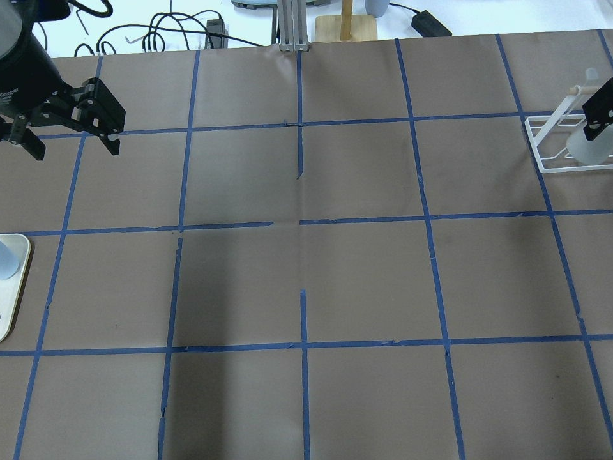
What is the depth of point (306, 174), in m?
0.930
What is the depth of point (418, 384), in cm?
74.8
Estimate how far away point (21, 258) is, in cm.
87.3
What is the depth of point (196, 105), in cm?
102.1
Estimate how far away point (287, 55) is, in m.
1.053
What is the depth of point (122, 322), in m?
0.826
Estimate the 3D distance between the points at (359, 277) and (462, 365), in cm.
22.9
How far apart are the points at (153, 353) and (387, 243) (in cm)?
47.6
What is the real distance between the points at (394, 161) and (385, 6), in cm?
50.9
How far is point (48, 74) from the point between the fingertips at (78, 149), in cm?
13.5
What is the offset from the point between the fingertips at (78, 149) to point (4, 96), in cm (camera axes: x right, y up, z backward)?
0.2, 2.2, 14.1
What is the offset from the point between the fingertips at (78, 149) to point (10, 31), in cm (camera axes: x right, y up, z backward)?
2.7, 6.6, 17.3
